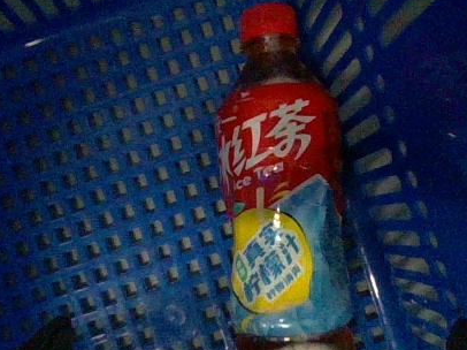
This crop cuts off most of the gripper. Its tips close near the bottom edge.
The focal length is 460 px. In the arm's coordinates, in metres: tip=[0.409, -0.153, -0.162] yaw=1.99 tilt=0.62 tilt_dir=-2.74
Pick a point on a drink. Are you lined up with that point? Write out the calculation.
Drink: at (285, 214)
Going straight down, the gripper lands at: (226, 300)
Error right in the picture ~ 0.027 m
Error up in the picture ~ 0.043 m
Picture right, in the arm's axes = (cos(yaw), sin(yaw)) = (cos(1.99), sin(1.99)) = (-0.407, 0.913)
Picture up, in the arm's axes = (-sin(yaw), cos(yaw)) = (-0.913, -0.407)
Move = error right * picture right + error up * picture up = 0.027 * (-0.407, 0.913) + 0.043 * (-0.913, -0.407) = (-0.050, 0.007) m
Target = tip + move = (0.409, -0.153) + (-0.050, 0.007) = (0.359, -0.146) m
Length of the move = sqrt((-0.050)**2 + 0.007**2) = 0.050 m
Lined up (within 0.02 m)? 0.050 >= 0.02, so no
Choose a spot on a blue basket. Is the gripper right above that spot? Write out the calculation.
Blue basket: at (24, 157)
Going straight down, the gripper lands at: (226, 300)
Error right in the picture ~ -0.124 m
Error up in the picture ~ 0.083 m
Picture right, in the arm's axes = (cos(yaw), sin(yaw)) = (cos(1.99), sin(1.99)) = (-0.407, 0.913)
Picture up, in the arm's axes = (-sin(yaw), cos(yaw)) = (-0.913, -0.407)
Move = error right * picture right + error up * picture up = -0.124 * (-0.407, 0.913) + 0.083 * (-0.913, -0.407) = (-0.025, -0.147) m
Target = tip + move = (0.409, -0.153) + (-0.025, -0.147) = (0.384, -0.300) m
Length of the move = sqrt((-0.025)**2 + (-0.147)**2) = 0.149 m
Lined up (within 0.02 m)? 0.149 >= 0.02, so no
